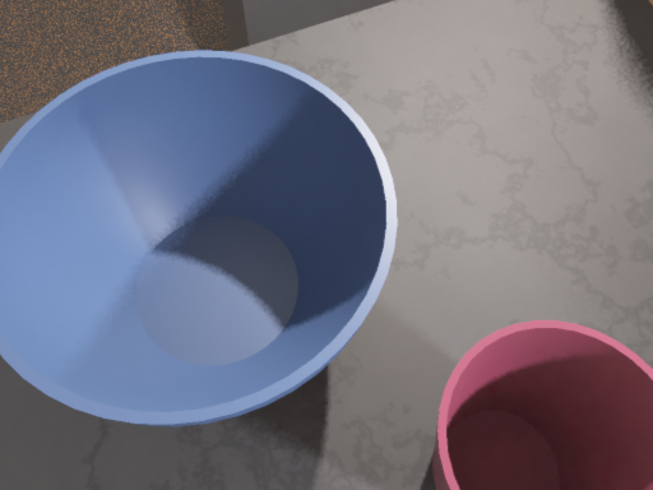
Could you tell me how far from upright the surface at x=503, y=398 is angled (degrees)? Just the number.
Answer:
9
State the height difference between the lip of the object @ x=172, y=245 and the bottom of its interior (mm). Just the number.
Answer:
87
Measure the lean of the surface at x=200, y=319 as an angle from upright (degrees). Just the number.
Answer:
90
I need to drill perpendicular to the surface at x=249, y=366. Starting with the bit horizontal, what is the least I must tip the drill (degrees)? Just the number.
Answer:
37
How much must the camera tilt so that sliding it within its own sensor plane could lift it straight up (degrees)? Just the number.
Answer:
63
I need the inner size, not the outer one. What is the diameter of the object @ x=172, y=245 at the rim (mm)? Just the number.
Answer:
173
